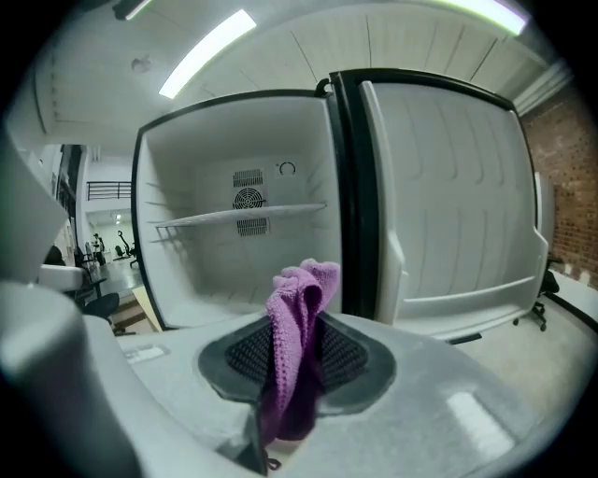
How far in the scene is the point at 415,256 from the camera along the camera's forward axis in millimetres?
150

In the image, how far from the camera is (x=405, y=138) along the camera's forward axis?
13.2cm

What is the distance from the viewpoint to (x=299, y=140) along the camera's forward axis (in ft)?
1.052

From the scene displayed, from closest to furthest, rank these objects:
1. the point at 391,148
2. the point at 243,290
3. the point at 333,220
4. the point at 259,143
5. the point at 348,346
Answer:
the point at 348,346, the point at 391,148, the point at 333,220, the point at 259,143, the point at 243,290

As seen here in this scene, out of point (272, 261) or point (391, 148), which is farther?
point (272, 261)

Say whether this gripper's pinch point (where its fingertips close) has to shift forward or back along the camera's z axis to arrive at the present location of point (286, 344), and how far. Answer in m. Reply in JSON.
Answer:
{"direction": "back", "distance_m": 0.032}

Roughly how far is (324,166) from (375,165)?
10.9cm

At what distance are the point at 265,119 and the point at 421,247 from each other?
0.345 metres

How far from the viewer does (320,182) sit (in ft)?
0.886

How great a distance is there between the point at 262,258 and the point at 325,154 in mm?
328

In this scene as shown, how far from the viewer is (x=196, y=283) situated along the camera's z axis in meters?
0.334

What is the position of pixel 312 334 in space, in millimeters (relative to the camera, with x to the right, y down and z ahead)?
(8, 65, 88)

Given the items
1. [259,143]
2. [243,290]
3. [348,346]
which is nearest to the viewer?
[348,346]

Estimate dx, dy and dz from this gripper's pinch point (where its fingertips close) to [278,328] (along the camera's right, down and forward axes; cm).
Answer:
(-0.7, 0.0, -2.9)

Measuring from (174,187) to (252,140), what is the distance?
0.228m

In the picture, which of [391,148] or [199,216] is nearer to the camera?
[391,148]

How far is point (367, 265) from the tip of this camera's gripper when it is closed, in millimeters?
119

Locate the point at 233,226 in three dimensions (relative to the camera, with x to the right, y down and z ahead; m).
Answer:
(-0.205, -0.044, 0.399)

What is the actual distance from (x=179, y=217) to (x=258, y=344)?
38.7 centimetres

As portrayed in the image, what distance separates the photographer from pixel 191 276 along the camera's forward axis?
1.038ft

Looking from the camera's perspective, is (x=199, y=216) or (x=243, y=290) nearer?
(x=199, y=216)

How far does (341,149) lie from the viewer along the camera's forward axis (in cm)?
17.9

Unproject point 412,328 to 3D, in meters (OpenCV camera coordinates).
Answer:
(0.156, 0.123, 0.149)

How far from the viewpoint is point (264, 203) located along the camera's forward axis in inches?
15.65

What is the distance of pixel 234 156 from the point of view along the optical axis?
350 mm

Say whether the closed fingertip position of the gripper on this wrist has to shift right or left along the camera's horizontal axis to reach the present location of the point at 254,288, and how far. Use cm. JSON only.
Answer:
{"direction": "left", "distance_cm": 13.0}

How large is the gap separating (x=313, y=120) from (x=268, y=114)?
0.087 m
